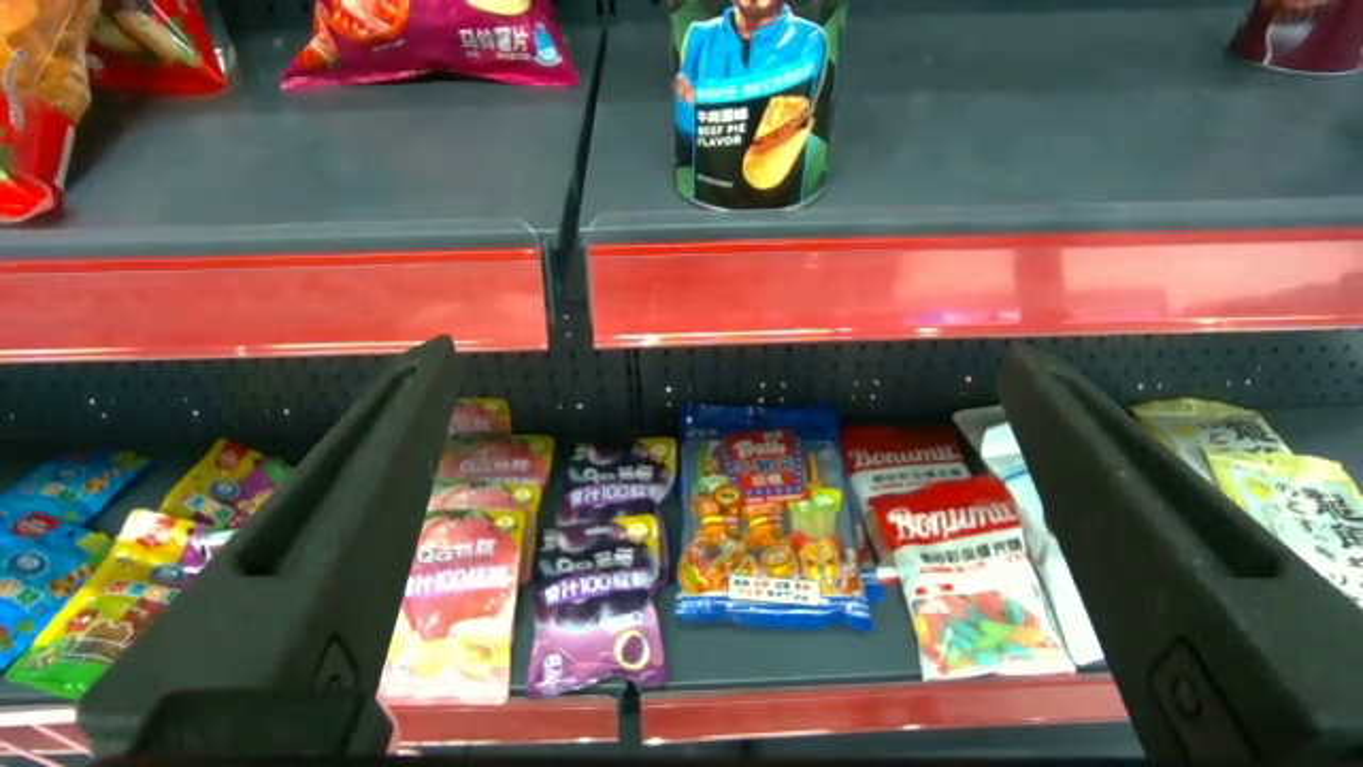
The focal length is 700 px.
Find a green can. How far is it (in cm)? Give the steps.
Pixel: (759, 107)
Edge pixels: (674, 105), (831, 105)
Apparent span = 831 - 674 = 157 px
Actual span ~ 5.8 cm
Depth = focal length * actual span / apparent span = 700 * 5.8 / 157 = 25.9 cm
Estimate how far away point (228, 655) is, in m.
0.068
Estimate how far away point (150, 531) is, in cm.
64.0
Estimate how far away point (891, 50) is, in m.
0.431
